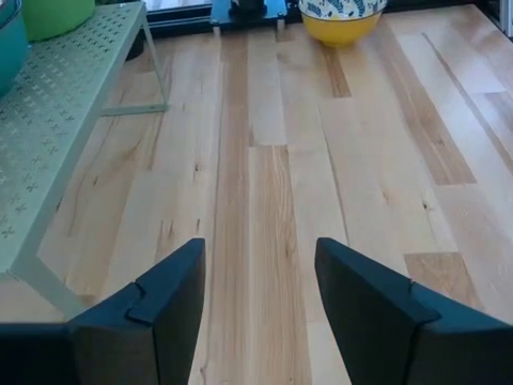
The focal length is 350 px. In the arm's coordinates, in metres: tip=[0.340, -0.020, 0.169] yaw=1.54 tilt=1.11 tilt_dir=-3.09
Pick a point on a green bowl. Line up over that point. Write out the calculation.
Green bowl: at (53, 16)
Spot straight below the gripper: below the image
Error right in the image ≈ -0.176 m
Error up in the image ≈ 0.278 m
Image right, in the arm's axes = (cos(yaw), sin(yaw)) = (cos(1.54), sin(1.54)) = (0.031, 1.000)
Image up, in the arm's axes = (-sin(yaw), cos(yaw)) = (-1.000, 0.031)
Move = error right × image right + error up × image up = -0.176 × (0.031, 1.000) + 0.278 × (-1.000, 0.031) = (-0.283, -0.167) m
New position = tip + move = (0.340, -0.020) + (-0.283, -0.167) = (0.057, -0.187) m
Distance to move = √((-0.283)² + (-0.167)²) = 0.329 m
Lined up to begin with (within 0.02 m)? 0.329 ≥ 0.02, so no
